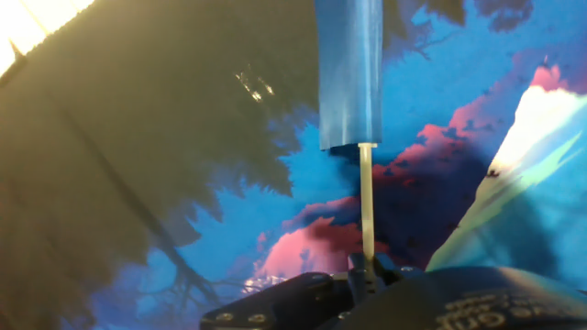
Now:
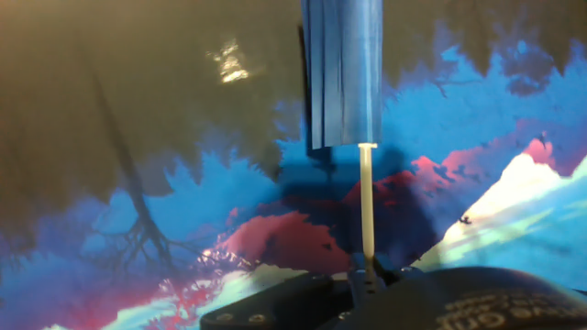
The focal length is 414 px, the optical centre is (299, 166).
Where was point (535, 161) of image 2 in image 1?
[546, 90]
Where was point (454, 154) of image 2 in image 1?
[458, 112]
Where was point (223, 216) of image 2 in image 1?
[253, 244]
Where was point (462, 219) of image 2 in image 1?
[489, 173]
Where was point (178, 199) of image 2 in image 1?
[206, 241]
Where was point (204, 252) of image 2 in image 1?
[247, 283]
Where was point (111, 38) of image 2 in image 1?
[99, 115]
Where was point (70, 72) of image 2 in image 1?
[74, 158]
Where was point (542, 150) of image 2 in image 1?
[549, 78]
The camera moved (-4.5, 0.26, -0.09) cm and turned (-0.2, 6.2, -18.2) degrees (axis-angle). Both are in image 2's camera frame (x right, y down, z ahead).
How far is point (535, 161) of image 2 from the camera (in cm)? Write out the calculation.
Match in image 1: (546, 90)
Lens distortion: small
Without the rotation = (546, 90) rotated by (0.2, -6.2, 18.2) degrees = (500, 162)
Disparity in x = 500 − 535 = -35 px
Pixels from centre = 500 − 299 = 201 px
Depth = (focal length × move right − pixels from centre × move ahead) ÷ disparity = (414 × (-4.5) − 201 × (-0.09)) ÷ (-35) = (-1863 − (-18.09)) ÷ (-35) = -1844.91 ÷ (-35) = 52.7 cm
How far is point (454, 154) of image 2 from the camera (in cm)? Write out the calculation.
Match in image 1: (458, 112)
Lens distortion: small
Without the rotation = (458, 112) rotated by (0.2, -6.2, 18.2) degrees = (418, 156)
Disparity in x = 418 − 454 = -36 px
Pixels from centre = 418 − 299 = 119 px
Depth = (focal length × move right − pixels from centre × move ahead) ÷ disparity = (414 × (-4.5) − 119 × (-0.09)) ÷ (-36) = (-1863 − (-10.71)) ÷ (-36) = -1852.29 ÷ (-36) = 51.5 cm
